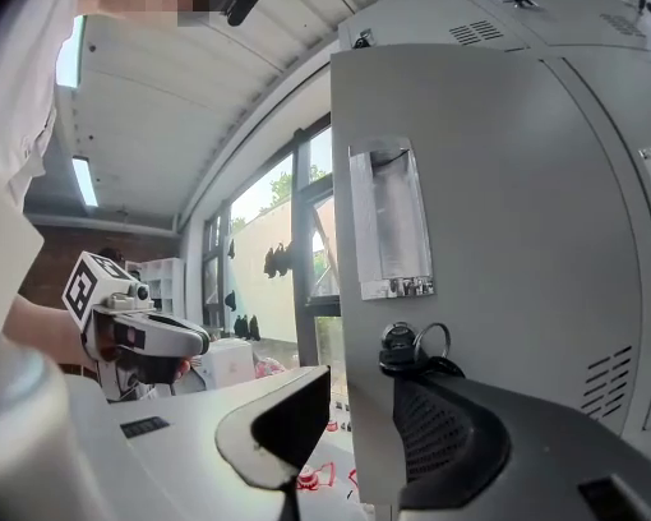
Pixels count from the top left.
Operator: I want the one farther from the camera, the spot at (306, 355) or the spot at (273, 107).
Robot: The more distant is the spot at (273, 107).
Operator: Calculate the distance from the spot at (246, 365) to the spot at (262, 198).
Robot: approx 159 cm
Operator: Estimate the extra distance from the camera to the spot at (262, 198) compared with the spot at (246, 365).
Robot: The spot at (262, 198) is 83 cm farther back.
Operator: Let me know the depth of the spot at (289, 243).
Robot: Estimated at 158 cm.
Operator: What is the Euclidean distance between the spot at (289, 243) and the spot at (336, 323)?
Robot: approx 75 cm
Operator: What depth does the camera see the spot at (227, 342) at?
Robot: It's 126 cm away.
